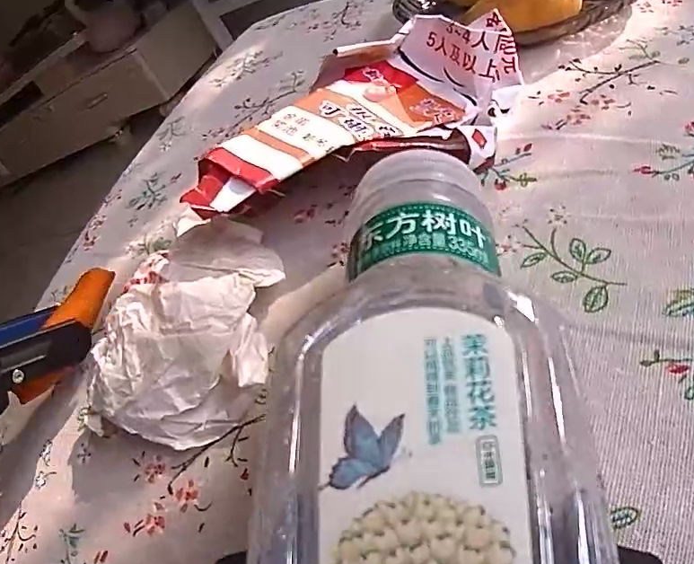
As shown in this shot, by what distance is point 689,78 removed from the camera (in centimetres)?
19.1

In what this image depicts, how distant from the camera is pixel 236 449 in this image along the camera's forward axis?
16.8 cm

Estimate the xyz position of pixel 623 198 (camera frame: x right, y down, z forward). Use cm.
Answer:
(8.9, -3.0, 16.5)

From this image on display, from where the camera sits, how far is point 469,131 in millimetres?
188

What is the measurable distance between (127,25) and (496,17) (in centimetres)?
154.9

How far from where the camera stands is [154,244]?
0.27 meters

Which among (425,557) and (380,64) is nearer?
(425,557)

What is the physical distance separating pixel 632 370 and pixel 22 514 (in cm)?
24.0

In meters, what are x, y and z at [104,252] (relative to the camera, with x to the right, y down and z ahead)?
(-0.138, -0.020, 0.293)

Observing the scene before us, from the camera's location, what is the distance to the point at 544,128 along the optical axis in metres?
0.20

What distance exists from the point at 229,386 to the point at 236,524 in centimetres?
4.3

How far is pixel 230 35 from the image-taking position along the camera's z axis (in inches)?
59.19

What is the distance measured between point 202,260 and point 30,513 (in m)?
0.13

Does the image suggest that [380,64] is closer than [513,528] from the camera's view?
No

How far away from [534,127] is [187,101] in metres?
0.27

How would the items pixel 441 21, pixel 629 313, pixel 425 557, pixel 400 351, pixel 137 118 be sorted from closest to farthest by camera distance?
pixel 425 557, pixel 400 351, pixel 629 313, pixel 441 21, pixel 137 118

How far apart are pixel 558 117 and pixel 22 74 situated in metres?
2.06

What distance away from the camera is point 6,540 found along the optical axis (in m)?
0.19

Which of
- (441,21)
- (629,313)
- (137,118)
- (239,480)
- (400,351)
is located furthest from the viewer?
(137,118)

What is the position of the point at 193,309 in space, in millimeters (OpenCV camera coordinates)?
(-49, 8, 172)

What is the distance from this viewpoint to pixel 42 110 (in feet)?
5.58

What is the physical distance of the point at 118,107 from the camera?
5.193 ft
